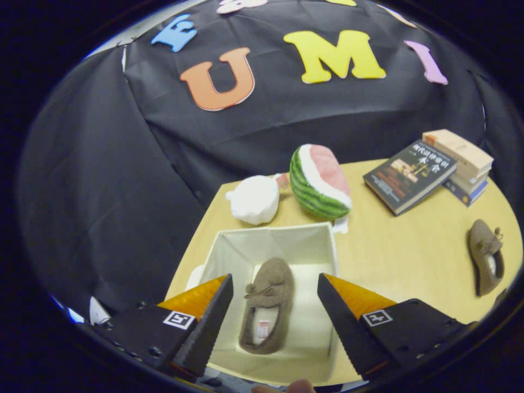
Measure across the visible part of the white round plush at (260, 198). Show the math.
Real span ≈ 13.8 cm
Edges: (231, 209), (278, 193)
Span in the image = sqrt((278 - 231)^2 + (209 - 193)^2) = 50 px
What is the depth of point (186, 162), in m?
0.808
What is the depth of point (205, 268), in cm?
23.4
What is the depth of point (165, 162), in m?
0.744
